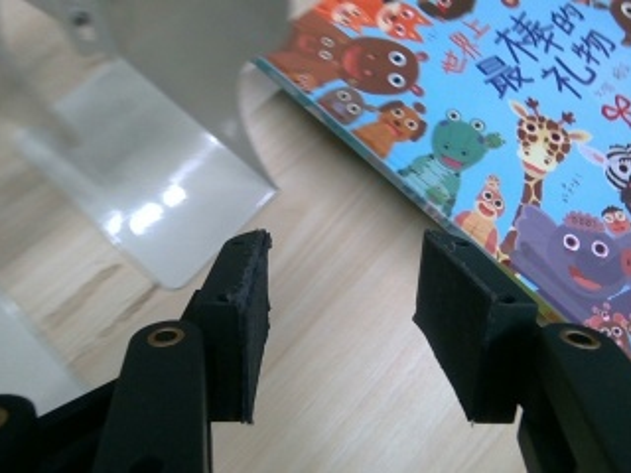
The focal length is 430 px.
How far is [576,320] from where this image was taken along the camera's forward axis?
210 mm

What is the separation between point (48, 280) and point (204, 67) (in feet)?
0.455

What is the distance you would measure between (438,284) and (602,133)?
22.1cm

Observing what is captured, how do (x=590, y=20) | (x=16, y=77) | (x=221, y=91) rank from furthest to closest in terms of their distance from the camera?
(x=590, y=20)
(x=16, y=77)
(x=221, y=91)

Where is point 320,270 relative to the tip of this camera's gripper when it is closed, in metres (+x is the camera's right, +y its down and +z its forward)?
(-0.005, 0.012, 0.128)

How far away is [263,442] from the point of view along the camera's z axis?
21.2 centimetres

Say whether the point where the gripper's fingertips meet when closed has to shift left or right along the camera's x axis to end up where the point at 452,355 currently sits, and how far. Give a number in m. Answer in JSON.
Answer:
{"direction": "right", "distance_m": 0.020}

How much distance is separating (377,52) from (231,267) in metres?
0.206

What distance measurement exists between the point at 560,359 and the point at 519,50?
0.257 meters

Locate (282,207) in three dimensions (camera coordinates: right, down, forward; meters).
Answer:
(-0.019, -0.017, 0.251)

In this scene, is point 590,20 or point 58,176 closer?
point 58,176

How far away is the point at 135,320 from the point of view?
8.76 inches

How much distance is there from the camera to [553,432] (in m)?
0.066

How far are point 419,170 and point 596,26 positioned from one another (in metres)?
0.171

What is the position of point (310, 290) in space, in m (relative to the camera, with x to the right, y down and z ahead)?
(-0.003, 0.030, 0.238)

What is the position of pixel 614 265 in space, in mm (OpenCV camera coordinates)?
(154, 15, 222)

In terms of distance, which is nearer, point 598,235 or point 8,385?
point 8,385

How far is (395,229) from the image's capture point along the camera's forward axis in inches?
10.01

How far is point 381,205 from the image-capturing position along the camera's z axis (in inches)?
10.17

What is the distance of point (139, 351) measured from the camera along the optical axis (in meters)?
0.065

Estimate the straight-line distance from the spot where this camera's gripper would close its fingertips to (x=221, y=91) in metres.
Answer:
0.130

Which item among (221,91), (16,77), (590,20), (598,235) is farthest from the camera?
(590,20)

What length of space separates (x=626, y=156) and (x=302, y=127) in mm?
189

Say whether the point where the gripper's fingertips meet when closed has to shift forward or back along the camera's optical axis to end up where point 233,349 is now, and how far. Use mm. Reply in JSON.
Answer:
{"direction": "back", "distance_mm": 38}

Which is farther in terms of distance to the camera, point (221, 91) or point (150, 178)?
point (150, 178)

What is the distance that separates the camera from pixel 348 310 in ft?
0.776

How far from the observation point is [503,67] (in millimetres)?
258
